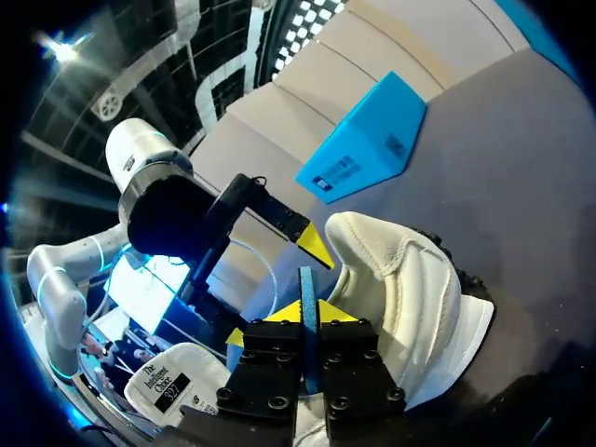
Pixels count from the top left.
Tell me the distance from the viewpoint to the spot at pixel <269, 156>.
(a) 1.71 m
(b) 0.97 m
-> (a)
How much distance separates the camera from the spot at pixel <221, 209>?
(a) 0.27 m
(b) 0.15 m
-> (b)
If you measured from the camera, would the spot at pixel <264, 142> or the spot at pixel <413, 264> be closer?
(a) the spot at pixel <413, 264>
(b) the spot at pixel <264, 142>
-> (a)
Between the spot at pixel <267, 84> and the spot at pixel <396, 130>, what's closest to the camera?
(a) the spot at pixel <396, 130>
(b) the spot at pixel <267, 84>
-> (a)
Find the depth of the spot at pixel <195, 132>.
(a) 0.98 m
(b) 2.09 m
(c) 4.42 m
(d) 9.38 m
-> (c)
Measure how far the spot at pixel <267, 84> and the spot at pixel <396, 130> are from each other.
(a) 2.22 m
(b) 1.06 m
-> (a)
